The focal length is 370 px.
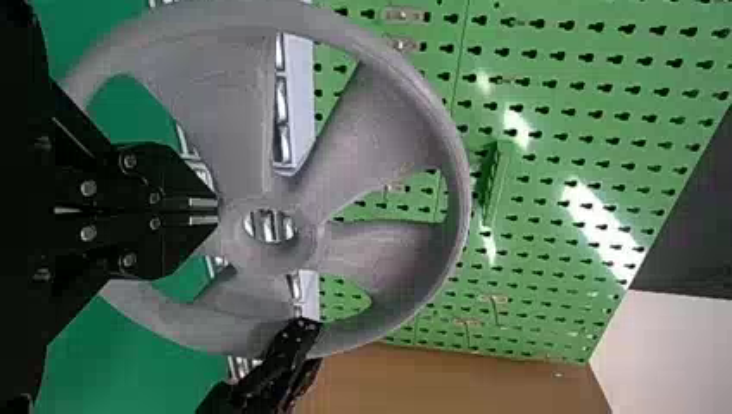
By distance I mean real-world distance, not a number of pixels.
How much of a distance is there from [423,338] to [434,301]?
0.154 metres

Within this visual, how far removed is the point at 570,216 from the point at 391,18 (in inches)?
22.38

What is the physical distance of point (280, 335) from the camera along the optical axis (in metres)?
0.326

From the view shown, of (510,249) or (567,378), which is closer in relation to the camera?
(510,249)

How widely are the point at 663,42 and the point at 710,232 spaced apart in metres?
0.522

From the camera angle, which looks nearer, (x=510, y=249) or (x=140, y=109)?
(x=140, y=109)

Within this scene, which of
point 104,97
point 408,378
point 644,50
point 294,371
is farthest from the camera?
point 408,378

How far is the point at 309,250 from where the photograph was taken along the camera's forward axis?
27.1cm

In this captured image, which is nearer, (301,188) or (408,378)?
(301,188)

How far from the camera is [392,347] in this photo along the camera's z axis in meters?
1.123

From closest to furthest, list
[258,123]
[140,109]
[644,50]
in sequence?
[258,123], [140,109], [644,50]

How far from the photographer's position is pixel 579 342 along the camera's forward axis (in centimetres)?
101.7

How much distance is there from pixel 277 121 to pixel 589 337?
0.980 meters

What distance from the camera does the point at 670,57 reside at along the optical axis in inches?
25.41

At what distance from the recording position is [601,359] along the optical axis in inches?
45.61

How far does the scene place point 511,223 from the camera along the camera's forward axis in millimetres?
853

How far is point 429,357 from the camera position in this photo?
3.603 ft

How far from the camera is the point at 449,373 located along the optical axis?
1064mm

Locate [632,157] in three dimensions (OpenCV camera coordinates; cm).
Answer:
(53.8, -10.5, 74.2)

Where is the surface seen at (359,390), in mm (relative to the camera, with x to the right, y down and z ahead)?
(-14, 497, 1020)

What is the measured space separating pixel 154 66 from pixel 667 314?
132.9 centimetres

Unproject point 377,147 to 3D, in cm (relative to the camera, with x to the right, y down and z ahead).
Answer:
(0.8, -4.2, 24.8)

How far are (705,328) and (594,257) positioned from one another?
50.8 cm
